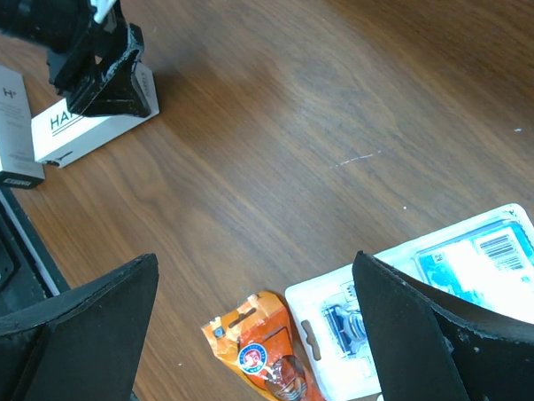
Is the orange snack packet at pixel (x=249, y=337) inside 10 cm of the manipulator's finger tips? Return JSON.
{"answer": false}
